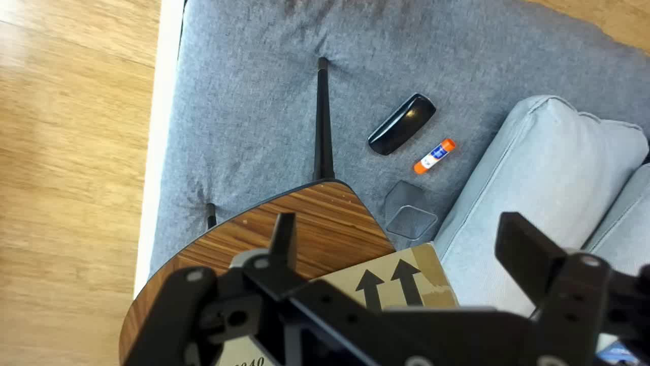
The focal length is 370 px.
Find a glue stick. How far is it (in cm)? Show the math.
Pixel: (423, 165)
Edges: (415, 171), (452, 141)
Size in pixels = √((452 − 415)² + (171 − 141)²) = 48 px
Real size ≈ 10.7 cm
Distance from the camera = focal length × real size ÷ size in pixels = 370 × 10.7 ÷ 48 = 82.5 cm
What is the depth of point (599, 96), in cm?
83.4
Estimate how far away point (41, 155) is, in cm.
127.6
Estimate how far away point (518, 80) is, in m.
0.795
